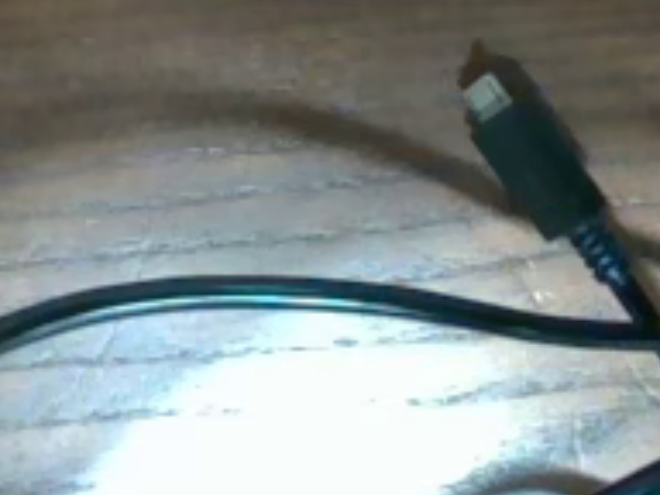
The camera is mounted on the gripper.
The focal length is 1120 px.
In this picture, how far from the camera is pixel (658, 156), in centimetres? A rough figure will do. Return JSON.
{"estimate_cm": 17}
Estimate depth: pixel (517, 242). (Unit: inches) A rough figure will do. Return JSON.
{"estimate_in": 7}
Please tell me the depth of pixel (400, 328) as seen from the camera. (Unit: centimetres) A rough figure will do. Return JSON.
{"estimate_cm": 18}
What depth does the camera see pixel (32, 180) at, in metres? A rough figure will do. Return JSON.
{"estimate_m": 0.17}
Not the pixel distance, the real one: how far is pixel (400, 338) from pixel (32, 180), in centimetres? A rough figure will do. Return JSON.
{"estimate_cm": 6}
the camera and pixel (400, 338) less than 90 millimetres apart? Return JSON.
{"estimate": false}
